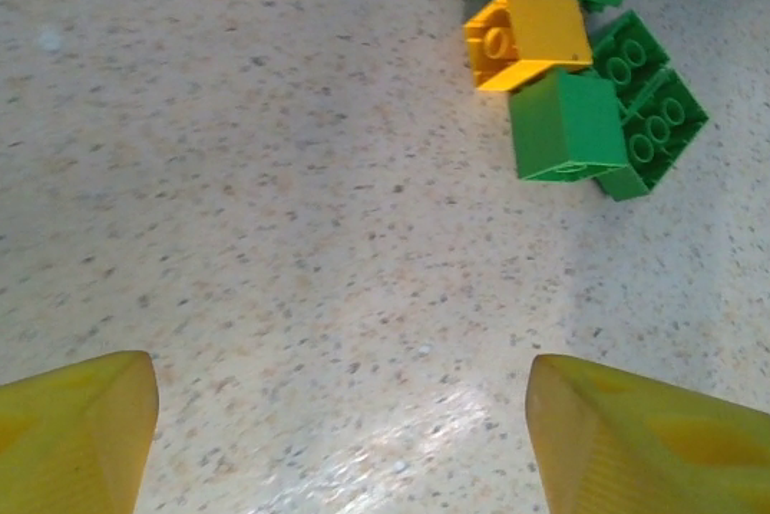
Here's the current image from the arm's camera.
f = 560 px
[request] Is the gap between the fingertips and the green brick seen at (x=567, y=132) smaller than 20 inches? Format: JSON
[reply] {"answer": true}
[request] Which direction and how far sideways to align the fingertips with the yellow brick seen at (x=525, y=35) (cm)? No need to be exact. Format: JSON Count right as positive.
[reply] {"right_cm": 7}
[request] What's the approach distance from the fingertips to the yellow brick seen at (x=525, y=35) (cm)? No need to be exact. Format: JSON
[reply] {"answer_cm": 16}
